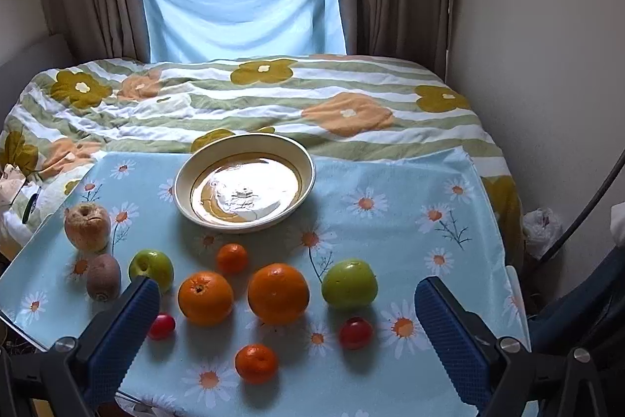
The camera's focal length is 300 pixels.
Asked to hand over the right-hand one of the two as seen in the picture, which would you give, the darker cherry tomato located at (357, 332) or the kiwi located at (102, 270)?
the darker cherry tomato
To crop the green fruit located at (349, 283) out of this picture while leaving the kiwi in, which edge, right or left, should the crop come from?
right
